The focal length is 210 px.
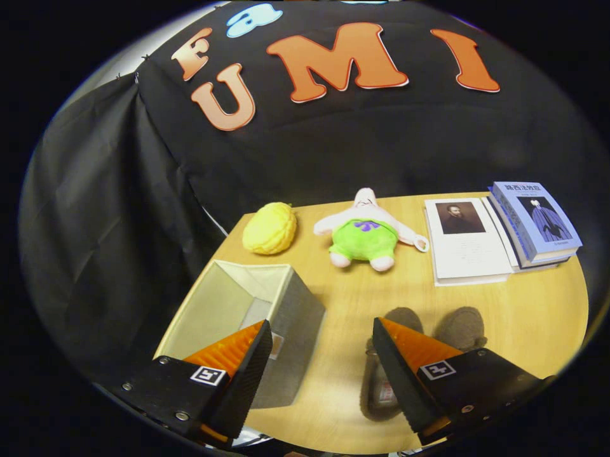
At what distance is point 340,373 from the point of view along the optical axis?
26.8 centimetres

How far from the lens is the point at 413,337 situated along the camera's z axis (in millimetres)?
97

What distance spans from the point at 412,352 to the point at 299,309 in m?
0.236

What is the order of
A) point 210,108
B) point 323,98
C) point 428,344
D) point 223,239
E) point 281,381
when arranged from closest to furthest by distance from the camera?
point 428,344
point 281,381
point 323,98
point 210,108
point 223,239

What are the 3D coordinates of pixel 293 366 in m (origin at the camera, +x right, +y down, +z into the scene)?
(-0.023, 0.248, 0.259)

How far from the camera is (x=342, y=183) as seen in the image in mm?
713

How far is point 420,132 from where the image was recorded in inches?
18.88

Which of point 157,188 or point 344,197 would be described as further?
point 157,188

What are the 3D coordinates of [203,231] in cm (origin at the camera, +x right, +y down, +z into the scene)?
(-55.9, 1.7, 104.8)

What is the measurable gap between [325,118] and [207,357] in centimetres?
68.2

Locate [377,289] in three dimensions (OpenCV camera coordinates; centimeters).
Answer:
(14.5, 14.1, 38.4)

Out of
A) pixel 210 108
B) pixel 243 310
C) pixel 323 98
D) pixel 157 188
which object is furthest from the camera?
pixel 157 188

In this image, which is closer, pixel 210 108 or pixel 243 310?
pixel 243 310

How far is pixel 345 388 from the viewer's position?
238mm

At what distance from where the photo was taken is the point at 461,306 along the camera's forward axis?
0.895 feet

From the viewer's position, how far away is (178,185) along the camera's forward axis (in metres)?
0.929

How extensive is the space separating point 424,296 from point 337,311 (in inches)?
6.82

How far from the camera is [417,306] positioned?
0.318 m

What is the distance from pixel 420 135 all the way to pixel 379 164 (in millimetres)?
176

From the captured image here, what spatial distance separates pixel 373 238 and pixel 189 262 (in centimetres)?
98.8

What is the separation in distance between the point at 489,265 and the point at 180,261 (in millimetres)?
1223

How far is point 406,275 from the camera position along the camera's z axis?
381 mm

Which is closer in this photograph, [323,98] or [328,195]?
[323,98]
